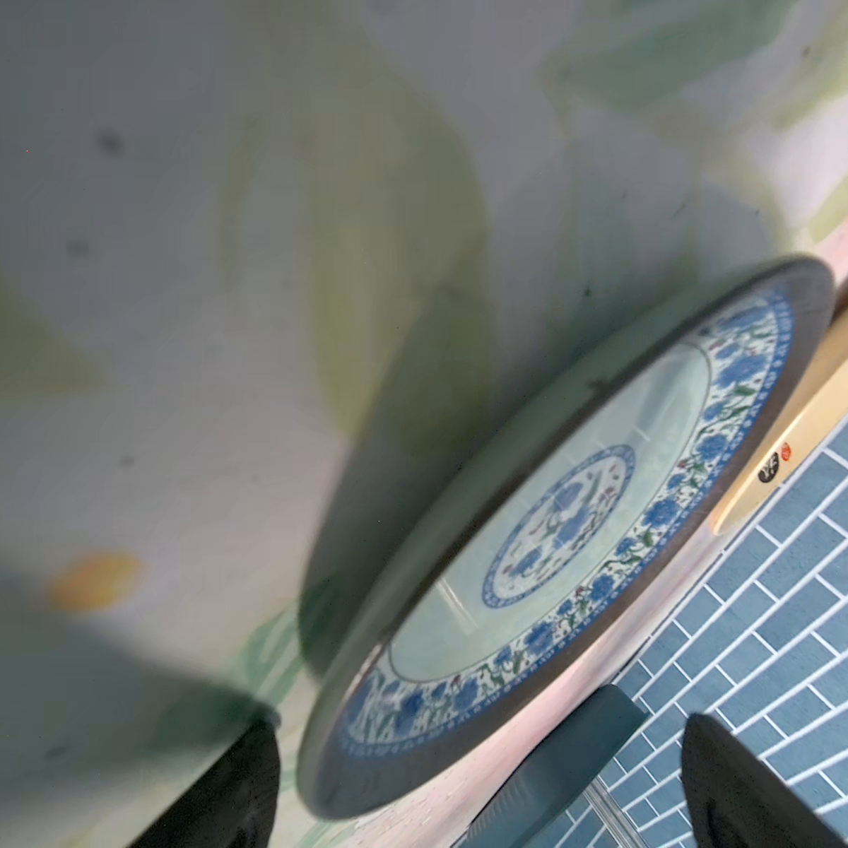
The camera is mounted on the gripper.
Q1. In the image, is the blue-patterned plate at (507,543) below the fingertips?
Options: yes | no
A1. no

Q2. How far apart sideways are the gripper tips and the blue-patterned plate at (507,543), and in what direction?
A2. Right 0.6 centimeters

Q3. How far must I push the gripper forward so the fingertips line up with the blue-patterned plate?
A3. 2.5 centimeters

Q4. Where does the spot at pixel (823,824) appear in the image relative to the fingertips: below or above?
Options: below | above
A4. below

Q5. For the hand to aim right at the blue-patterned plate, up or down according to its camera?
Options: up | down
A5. up

